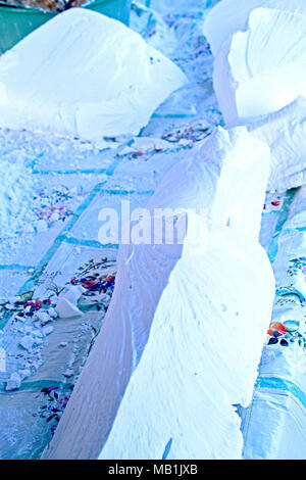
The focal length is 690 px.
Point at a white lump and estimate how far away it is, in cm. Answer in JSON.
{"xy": [181, 321], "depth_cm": 59.8}
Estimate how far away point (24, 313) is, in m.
0.835
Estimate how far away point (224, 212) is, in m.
0.734
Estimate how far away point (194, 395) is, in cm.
57.5
